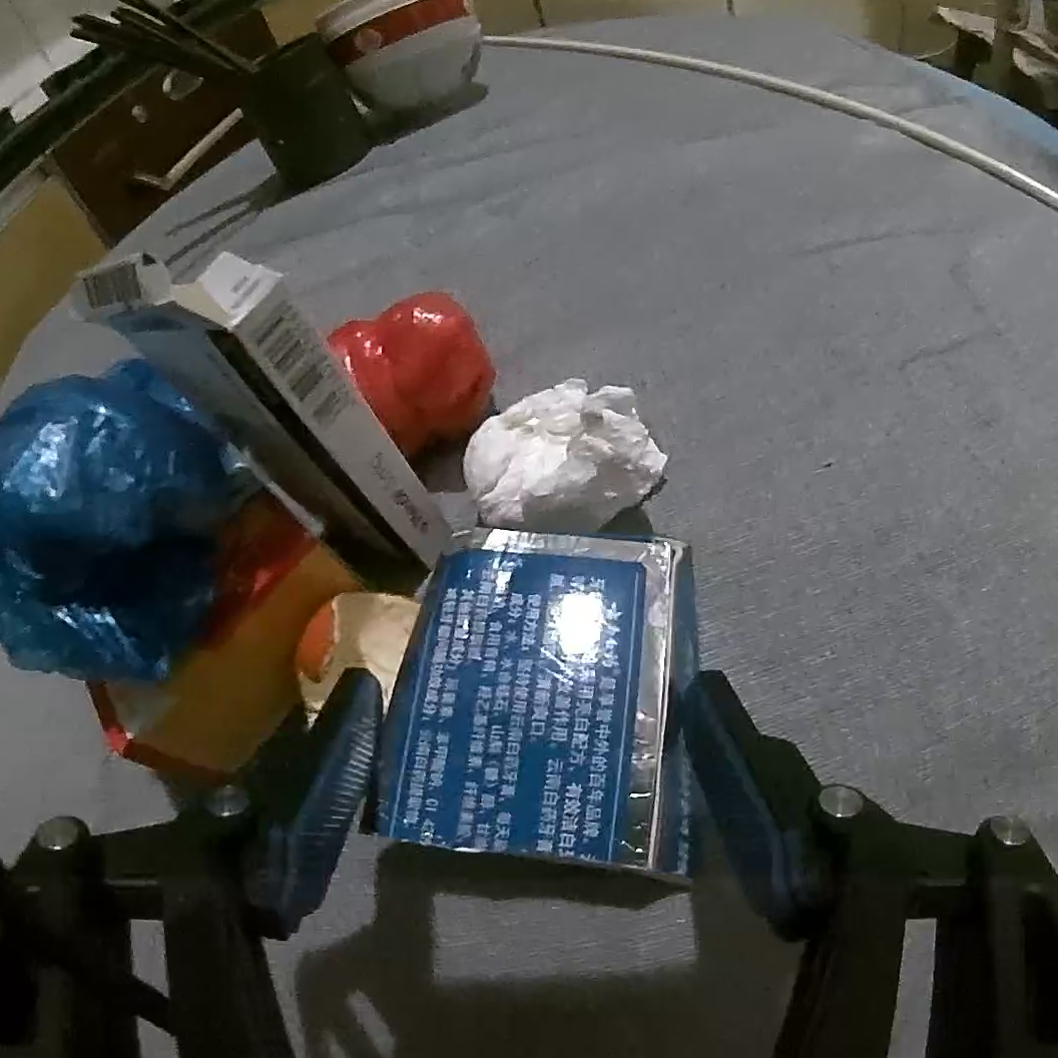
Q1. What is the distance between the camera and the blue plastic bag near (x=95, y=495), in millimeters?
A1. 91

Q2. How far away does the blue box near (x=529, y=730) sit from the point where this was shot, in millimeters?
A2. 105

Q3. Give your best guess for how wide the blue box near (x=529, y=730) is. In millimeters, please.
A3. 52

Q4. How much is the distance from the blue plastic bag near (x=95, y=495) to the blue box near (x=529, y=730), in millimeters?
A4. 89

